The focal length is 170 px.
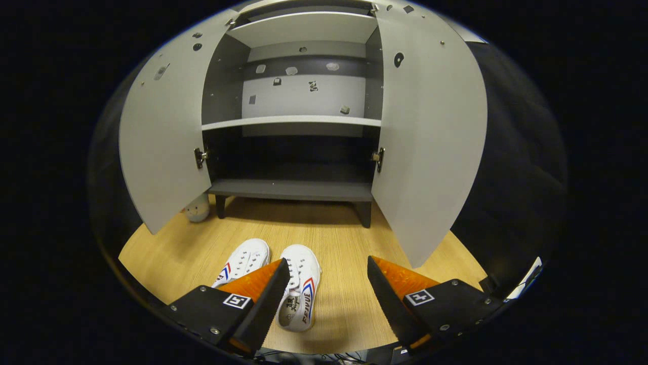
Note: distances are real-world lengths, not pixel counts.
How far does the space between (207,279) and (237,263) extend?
105 mm

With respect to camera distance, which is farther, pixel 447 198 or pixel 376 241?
pixel 376 241

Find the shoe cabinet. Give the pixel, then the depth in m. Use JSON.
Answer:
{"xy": [294, 187], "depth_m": 0.405}

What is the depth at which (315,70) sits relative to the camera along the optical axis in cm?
47.6

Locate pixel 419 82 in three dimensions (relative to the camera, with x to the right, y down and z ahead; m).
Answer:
(0.144, -0.178, 0.164)

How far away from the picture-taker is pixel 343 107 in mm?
556

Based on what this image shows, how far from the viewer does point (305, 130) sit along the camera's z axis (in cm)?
58.1

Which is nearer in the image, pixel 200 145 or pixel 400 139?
pixel 400 139

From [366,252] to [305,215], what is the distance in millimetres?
219

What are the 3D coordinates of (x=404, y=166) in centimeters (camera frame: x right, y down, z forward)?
(13.6, -3.8, 25.0)

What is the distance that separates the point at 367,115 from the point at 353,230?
436mm

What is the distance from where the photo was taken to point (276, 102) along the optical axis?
53.7 centimetres

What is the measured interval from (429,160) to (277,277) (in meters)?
0.233

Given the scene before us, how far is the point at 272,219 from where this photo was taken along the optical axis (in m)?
0.449

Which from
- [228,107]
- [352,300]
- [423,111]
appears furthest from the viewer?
[228,107]

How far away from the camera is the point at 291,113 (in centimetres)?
56.4

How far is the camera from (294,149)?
24.13 inches

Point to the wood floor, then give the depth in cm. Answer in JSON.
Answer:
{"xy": [334, 238], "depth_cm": 39.2}

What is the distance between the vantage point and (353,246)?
36.8 centimetres
